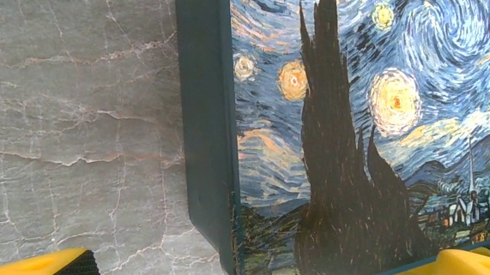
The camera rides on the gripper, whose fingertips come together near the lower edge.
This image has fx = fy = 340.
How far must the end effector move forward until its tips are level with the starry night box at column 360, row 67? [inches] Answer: Approximately 1.5 in.
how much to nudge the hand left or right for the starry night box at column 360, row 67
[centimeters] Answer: Right: 3.1 cm.
